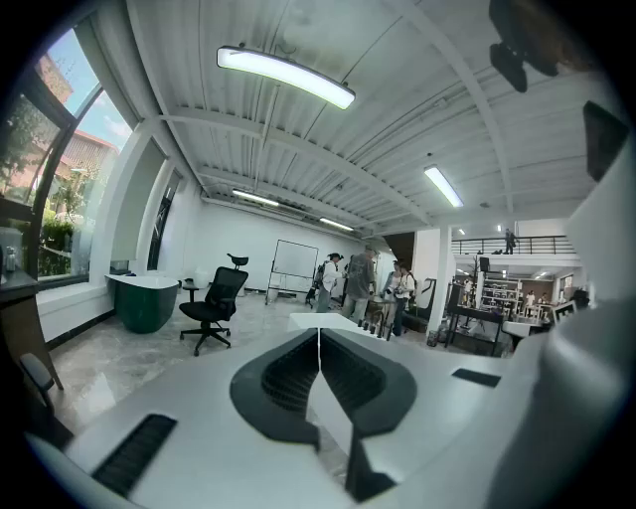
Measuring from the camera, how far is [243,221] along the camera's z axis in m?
4.331

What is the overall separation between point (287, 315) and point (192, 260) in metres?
3.302

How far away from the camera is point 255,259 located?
14.752 ft

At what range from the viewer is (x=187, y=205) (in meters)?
2.892

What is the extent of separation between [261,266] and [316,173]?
323.6 centimetres

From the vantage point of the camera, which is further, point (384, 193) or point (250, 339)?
point (384, 193)

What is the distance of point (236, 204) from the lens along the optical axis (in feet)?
13.027

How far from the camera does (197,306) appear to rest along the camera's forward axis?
4.724 ft

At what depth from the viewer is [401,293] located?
2968 millimetres

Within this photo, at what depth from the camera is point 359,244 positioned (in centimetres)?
595.1

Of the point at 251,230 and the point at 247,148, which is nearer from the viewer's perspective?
the point at 247,148

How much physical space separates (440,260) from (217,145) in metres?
5.168

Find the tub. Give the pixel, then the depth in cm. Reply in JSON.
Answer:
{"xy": [323, 321], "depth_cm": 167.3}

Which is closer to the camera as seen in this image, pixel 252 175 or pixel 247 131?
pixel 247 131

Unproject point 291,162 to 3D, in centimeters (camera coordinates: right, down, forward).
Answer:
(-45.7, -160.7, 244.0)

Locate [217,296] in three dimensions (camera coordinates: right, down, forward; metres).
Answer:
(-1.334, 0.595, 1.750)

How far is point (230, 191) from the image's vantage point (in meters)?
3.818

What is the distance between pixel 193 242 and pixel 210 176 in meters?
2.054
